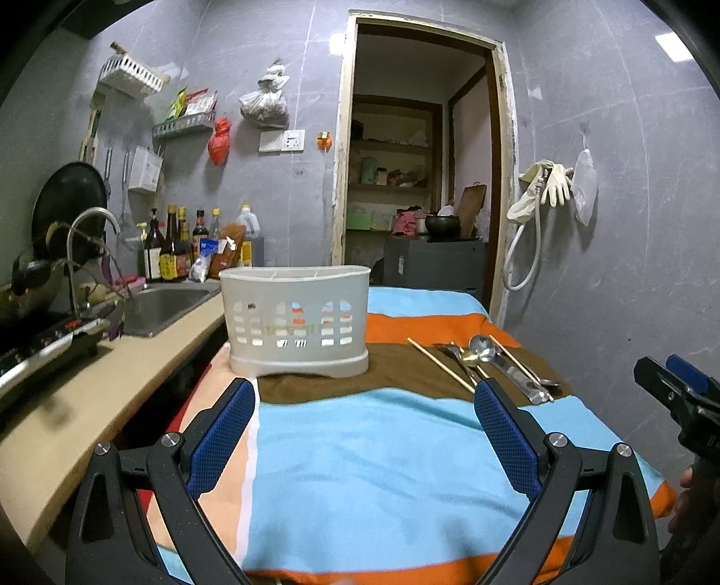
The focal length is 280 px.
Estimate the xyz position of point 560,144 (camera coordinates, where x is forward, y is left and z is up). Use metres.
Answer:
(0.736, -0.782, 0.625)

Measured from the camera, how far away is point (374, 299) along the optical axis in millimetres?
640

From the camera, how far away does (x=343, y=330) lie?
326mm

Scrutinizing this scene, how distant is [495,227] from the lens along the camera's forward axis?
1113mm

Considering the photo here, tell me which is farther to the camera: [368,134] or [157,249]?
[368,134]

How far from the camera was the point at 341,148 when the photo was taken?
917mm

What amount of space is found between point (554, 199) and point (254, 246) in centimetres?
105.2

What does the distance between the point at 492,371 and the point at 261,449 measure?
1.018 feet

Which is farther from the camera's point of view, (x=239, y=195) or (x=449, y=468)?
(x=239, y=195)

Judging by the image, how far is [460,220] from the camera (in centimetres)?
164.4

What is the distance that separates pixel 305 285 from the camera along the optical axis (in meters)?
0.29

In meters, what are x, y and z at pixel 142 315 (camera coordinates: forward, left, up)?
(0.464, 0.476, -0.025)

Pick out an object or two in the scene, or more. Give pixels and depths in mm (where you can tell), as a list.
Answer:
- sink [162,306]
- white slotted utensil holder [296,326]: 309 mm
- open doorway [418,202]: 2243 mm
- striped cloth [383,450]: 212 mm
- stove [40,346]
- counter [90,405]

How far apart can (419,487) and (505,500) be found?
71mm

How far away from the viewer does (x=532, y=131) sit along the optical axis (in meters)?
0.89

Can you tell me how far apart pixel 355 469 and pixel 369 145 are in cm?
238.4

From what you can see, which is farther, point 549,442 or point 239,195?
point 239,195

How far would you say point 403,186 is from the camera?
7.136ft
